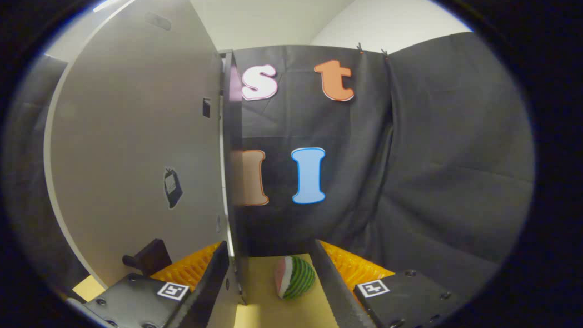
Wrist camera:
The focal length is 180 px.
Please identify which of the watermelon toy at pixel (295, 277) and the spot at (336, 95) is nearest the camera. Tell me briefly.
Looks like the watermelon toy at pixel (295, 277).

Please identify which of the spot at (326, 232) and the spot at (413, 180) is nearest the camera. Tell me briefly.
Looks like the spot at (413, 180).

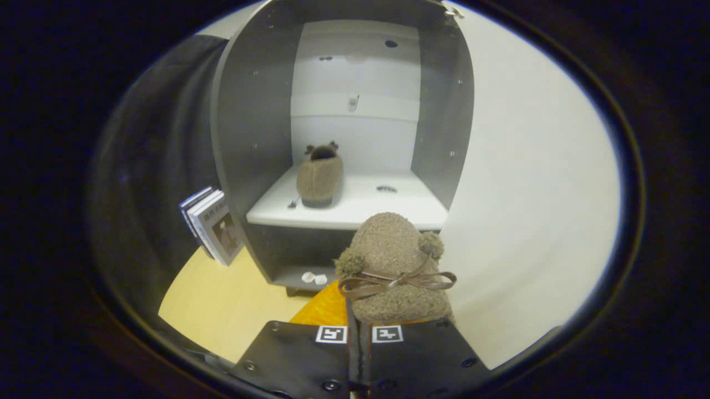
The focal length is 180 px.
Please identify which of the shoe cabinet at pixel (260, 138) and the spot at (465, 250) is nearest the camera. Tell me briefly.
Looks like the spot at (465, 250).

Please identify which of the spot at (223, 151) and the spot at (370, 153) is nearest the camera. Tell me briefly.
Looks like the spot at (223, 151).

